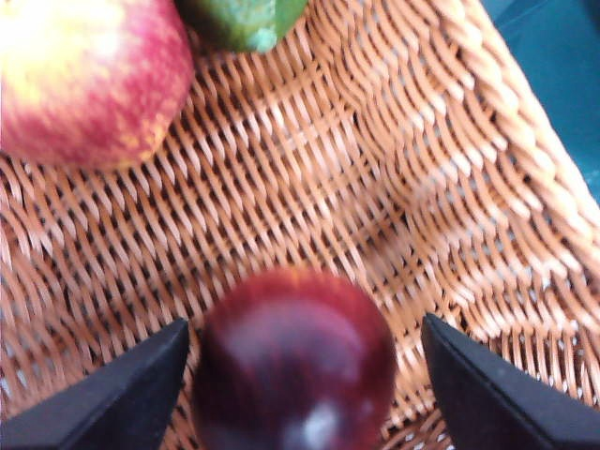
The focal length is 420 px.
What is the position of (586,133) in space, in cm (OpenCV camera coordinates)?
(12.1, -4.0, 18.5)

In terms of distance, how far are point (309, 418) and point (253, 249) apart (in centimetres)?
7.5

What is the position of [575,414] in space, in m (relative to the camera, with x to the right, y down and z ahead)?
(0.046, 0.032, 0.073)

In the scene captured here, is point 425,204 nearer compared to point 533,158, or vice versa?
point 533,158

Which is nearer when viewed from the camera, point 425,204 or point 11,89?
point 11,89

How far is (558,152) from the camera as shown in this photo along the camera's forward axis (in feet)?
0.39

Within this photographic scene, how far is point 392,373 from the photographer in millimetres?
120

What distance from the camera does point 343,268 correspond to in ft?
0.55

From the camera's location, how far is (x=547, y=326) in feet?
0.45

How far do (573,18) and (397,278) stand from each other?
0.467 feet

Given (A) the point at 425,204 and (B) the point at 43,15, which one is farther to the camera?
(A) the point at 425,204

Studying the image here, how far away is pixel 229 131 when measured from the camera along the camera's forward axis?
0.548ft

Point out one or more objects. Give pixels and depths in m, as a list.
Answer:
- plum [292, 362]: 0.106 m
- apple [89, 80]: 0.108 m

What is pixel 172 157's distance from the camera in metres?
0.17

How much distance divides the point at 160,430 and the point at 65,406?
0.03m

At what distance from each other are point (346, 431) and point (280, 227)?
81 millimetres

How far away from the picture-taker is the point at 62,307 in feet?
0.52

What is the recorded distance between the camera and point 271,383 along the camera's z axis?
0.343 ft
